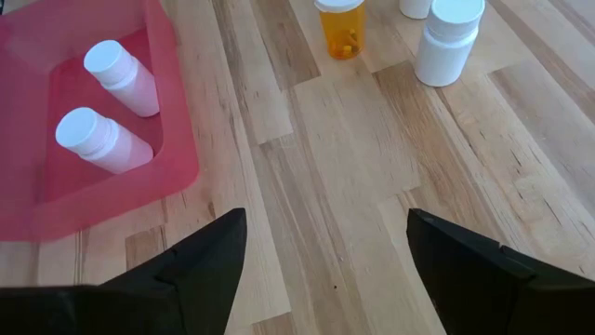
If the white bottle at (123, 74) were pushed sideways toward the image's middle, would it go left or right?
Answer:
right
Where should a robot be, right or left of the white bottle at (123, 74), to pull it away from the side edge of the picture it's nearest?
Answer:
right
